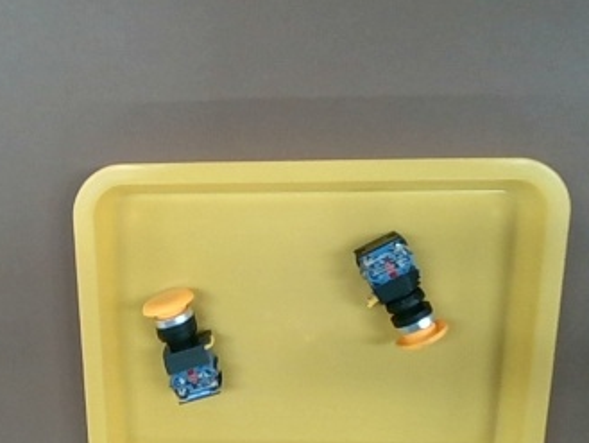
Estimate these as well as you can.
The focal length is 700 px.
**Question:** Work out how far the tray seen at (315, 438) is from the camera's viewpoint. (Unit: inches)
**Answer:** 21.1 inches

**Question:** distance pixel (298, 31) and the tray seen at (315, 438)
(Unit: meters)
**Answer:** 0.302 meters

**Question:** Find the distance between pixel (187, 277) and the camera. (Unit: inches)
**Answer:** 20.1 inches

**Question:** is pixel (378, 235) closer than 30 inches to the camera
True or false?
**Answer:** true

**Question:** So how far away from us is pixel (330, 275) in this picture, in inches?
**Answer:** 20.3 inches

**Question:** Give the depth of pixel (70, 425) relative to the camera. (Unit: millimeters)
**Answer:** 523 millimeters

